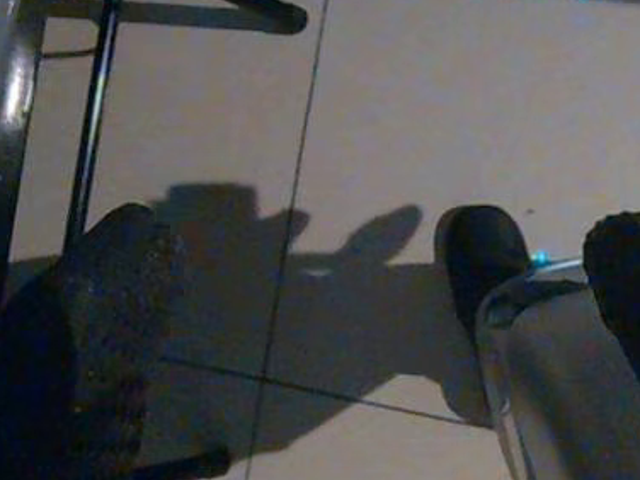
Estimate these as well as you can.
How far is the surface at <462, 307> from me, looking through this camera (centimetres)? No need to be exact.
Answer: 59 cm
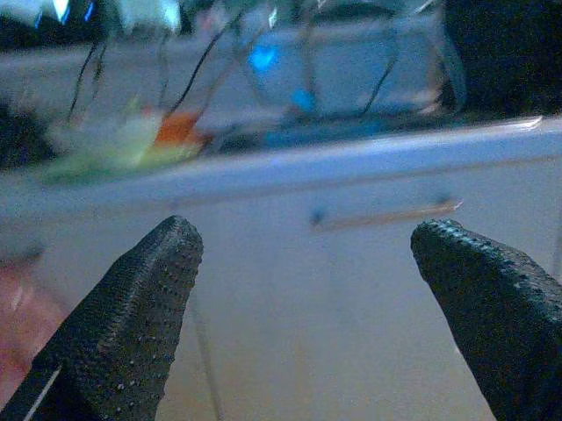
How far is the surface at <361, 331> from me, looking through this camera (centimetres)? No need to be exact.
Answer: 53 cm
